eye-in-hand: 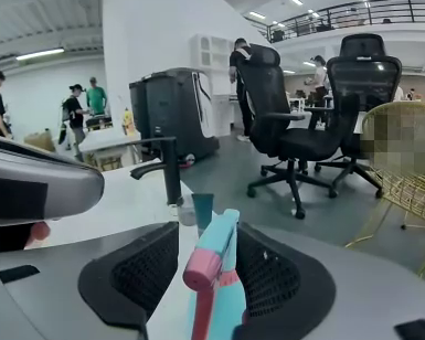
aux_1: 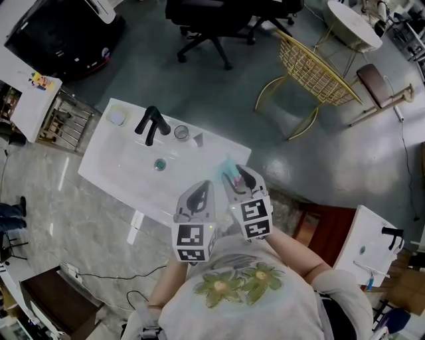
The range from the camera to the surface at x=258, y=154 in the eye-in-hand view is 1.98 meters.
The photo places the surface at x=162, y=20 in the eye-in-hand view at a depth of 1.84 meters.
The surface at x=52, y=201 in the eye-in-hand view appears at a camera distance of 0.06 meters.
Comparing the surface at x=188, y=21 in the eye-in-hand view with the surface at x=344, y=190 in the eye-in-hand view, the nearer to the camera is the surface at x=344, y=190 in the eye-in-hand view.
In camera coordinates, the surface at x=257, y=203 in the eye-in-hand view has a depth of 1.14 meters.
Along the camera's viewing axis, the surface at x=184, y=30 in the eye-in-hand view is 2.10 meters out.
